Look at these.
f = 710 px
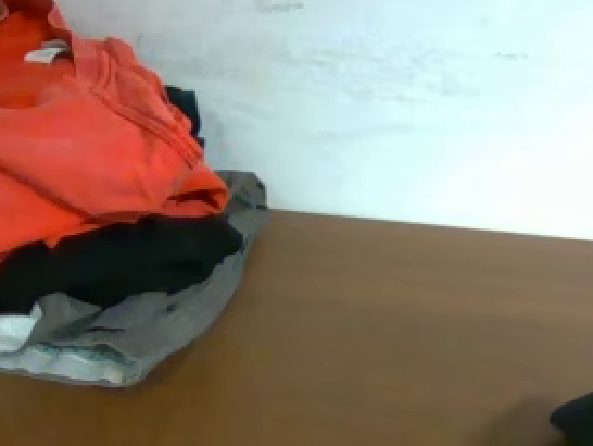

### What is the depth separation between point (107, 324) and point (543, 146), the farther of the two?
About 217 mm further away.

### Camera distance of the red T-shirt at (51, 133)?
Maybe 386 mm.

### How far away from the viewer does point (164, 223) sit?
Around 412 mm.

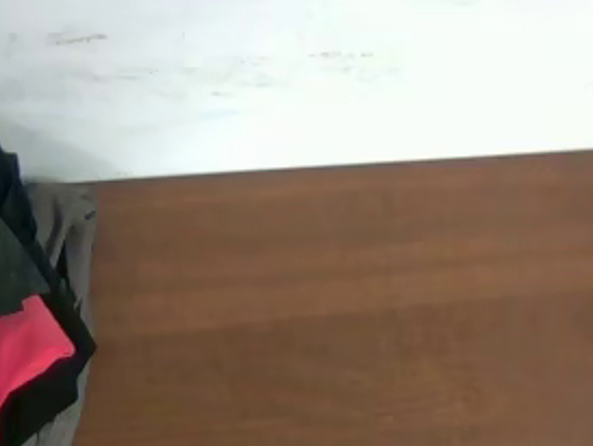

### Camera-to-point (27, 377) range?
Estimated at 434 mm.

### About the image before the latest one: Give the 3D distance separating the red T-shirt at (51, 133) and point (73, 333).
approx 114 mm

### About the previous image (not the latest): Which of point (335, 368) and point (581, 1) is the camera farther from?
I think point (581, 1).

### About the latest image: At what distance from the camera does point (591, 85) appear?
670 mm from the camera.

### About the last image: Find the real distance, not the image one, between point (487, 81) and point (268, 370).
approx 304 mm

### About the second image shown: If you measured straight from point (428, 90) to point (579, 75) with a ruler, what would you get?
Around 136 mm.

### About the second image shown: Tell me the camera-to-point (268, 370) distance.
Point (268, 370) sits about 563 mm away.

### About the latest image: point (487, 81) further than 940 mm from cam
No.

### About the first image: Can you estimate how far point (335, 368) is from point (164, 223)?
Somewhere around 135 mm.

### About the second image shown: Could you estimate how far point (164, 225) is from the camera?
Around 610 mm.

